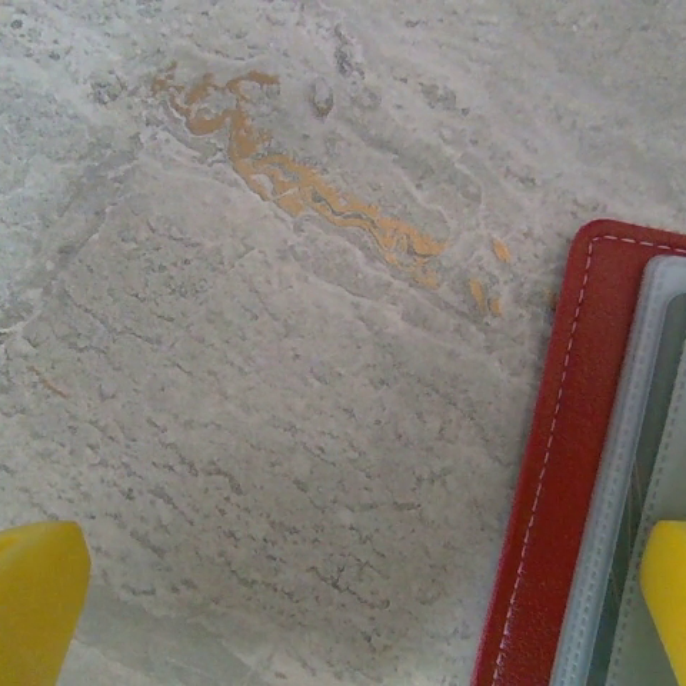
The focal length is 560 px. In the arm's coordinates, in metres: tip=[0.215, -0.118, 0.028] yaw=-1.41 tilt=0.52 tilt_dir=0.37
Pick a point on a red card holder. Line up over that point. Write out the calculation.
Red card holder: at (612, 253)
Where the gripper would land: (375, 527)
Offset right in the image ~ 0.045 m
Offset up in the image ~ 0.051 m
Image right, in the arm's axes = (cos(yaw), sin(yaw)) = (cos(-1.41), sin(-1.41)) = (0.160, -0.987)
Image up, in the arm's axes = (-sin(yaw), cos(yaw)) = (0.987, 0.160)
Move = offset right * image right + offset up * image up = 0.045 * (0.160, -0.987) + 0.051 * (0.987, 0.160) = (0.058, -0.036) m
Target = tip + move = (0.215, -0.118) + (0.058, -0.036) = (0.273, -0.154) m
Distance to move = sqrt(0.058**2 + (-0.036)**2) = 0.068 m
Lined up before the move (within 0.02 m)? 0.068 >= 0.02, so no
